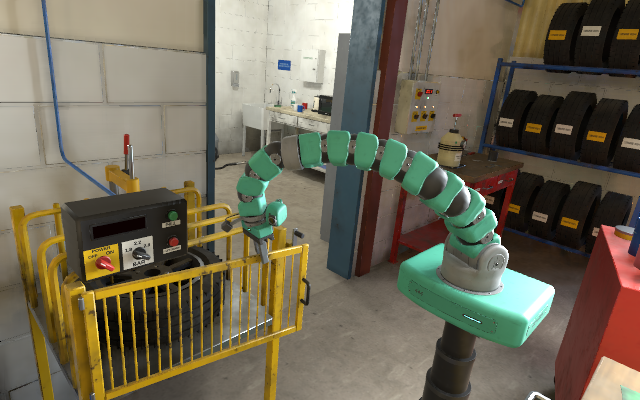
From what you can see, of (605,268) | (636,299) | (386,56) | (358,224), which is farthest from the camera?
(358,224)

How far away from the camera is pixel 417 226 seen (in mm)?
3696

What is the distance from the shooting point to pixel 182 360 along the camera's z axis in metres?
1.156

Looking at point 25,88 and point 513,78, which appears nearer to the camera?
point 25,88

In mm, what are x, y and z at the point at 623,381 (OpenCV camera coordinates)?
(770, 461, 1014)

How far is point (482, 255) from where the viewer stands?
1052 mm

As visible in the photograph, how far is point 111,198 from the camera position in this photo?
103.1 centimetres

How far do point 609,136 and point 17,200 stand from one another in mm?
3762

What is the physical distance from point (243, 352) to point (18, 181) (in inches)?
54.19

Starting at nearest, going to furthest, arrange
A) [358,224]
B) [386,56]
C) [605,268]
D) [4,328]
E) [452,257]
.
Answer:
[452,257], [4,328], [605,268], [386,56], [358,224]

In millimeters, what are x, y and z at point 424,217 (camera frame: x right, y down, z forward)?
(979, 164, 3745)

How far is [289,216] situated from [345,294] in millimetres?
1544

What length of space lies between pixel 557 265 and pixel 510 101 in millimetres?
1559

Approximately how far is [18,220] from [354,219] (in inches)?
79.62

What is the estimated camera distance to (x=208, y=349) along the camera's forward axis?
1286 mm

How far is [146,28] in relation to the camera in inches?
62.24

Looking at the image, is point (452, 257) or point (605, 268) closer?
point (452, 257)

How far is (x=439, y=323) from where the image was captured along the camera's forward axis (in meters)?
2.641

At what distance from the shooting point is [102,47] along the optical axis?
1.475 m

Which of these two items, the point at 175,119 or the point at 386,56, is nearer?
the point at 175,119

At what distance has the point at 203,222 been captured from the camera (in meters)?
1.375

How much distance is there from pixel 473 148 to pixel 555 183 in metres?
0.823

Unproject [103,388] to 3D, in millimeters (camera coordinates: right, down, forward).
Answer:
(-560, 488, 1034)
